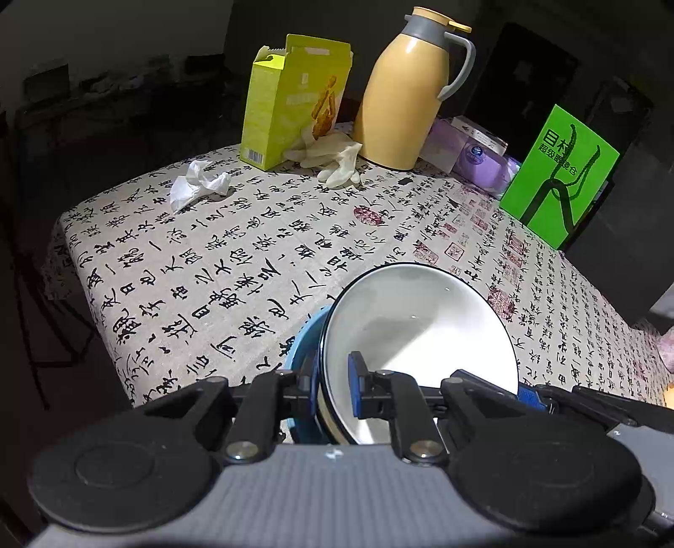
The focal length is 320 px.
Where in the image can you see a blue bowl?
(305, 350)

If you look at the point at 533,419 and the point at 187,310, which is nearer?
the point at 533,419

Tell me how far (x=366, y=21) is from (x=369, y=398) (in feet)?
10.46

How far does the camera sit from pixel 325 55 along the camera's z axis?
1.267 ft

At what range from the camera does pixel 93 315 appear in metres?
0.24

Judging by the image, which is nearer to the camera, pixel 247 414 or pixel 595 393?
pixel 247 414

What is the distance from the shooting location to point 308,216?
1.254 feet

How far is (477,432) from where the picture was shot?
0.06m

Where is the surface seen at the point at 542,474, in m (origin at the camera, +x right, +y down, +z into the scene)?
(0.040, 0.038, 0.043)

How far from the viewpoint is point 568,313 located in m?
0.42

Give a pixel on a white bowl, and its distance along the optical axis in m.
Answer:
(421,332), 0.199 m

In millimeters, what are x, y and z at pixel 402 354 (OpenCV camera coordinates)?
(43, 48, 198)

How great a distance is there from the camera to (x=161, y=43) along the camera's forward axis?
1.54 metres

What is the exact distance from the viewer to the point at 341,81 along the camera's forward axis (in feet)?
1.56

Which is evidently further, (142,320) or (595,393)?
(142,320)

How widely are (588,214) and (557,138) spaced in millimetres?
185

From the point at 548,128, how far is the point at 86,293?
31.13 inches

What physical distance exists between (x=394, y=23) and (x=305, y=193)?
2776 millimetres

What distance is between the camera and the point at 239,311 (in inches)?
10.32
